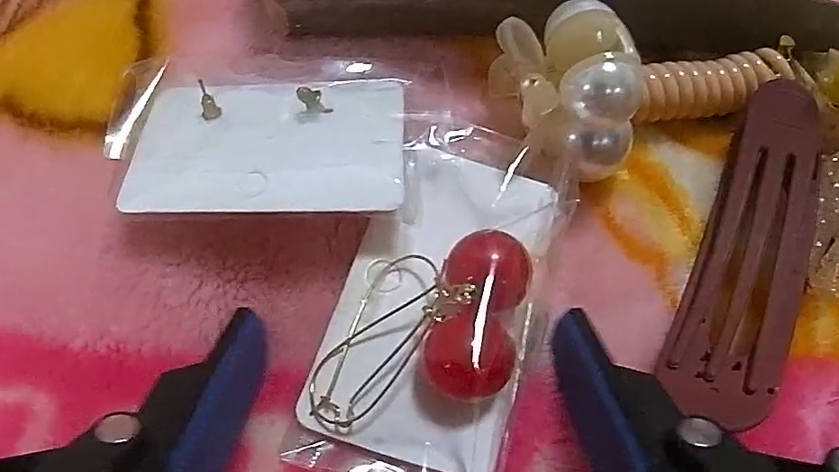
> Suppose a gap were cut just big enough for the red bead at (488,260) to drop through. Could the white card at (269,154) be dropped through it?
no
> If a caption for this image read 'the red bead at (488,260) is on the left, the white card at (269,154) is on the right', would the caption contain an error?
yes
> From the camera's view, would pushing the bagged earring card at (433,329) on its left side make it slide toward the white card at (269,154)?
no
> If held right in front of the wrist camera, which would block less of the view, the white card at (269,154) or the red bead at (488,260)?
the red bead
> If the photo were a map with north at the top, would the white card at (269,154) be north of the red bead at (488,260)?
yes
